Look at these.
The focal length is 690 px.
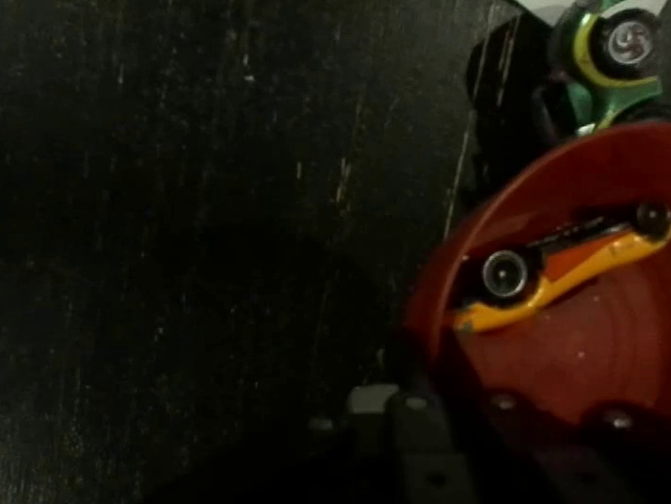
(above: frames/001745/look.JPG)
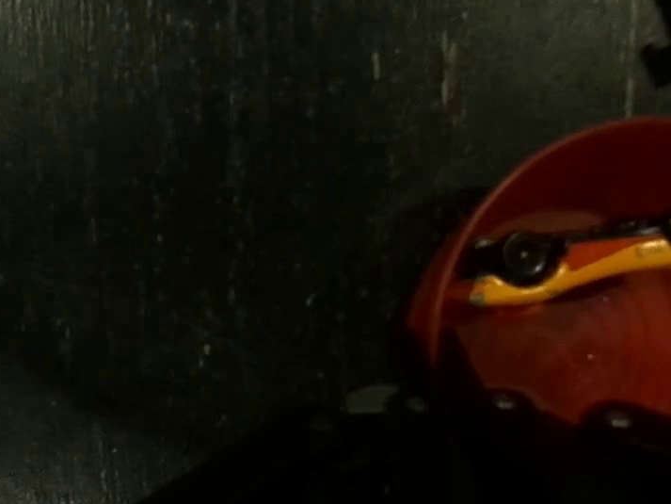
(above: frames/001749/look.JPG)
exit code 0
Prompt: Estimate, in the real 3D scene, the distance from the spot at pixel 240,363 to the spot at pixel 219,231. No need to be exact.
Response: approximately 0.04 m

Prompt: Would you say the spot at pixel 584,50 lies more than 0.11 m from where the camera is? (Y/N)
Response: Y

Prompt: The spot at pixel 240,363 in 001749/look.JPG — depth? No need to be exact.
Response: approximately 0.20 m

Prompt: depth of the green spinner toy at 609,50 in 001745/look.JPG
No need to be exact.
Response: approximately 0.27 m

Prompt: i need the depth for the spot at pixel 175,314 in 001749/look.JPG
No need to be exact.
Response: approximately 0.20 m

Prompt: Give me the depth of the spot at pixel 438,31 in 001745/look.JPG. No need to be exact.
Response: approximately 0.32 m

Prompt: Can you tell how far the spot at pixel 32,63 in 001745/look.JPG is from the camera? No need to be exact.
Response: approximately 0.29 m

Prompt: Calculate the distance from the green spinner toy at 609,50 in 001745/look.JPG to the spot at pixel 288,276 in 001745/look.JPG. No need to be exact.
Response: approximately 0.16 m

